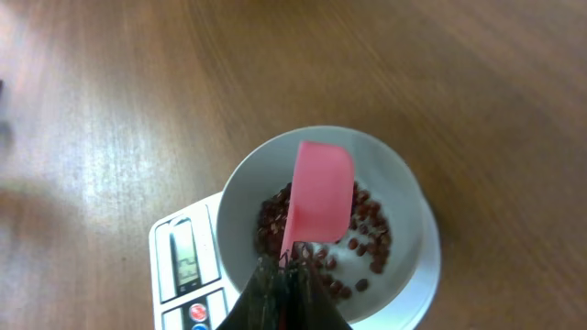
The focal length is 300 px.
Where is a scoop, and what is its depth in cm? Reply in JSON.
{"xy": [321, 197], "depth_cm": 10.9}
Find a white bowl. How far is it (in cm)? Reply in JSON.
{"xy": [261, 175], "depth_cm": 21.0}
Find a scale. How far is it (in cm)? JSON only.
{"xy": [194, 291], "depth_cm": 22.8}
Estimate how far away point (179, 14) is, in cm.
46.9
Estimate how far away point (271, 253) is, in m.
0.20
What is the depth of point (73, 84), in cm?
43.1
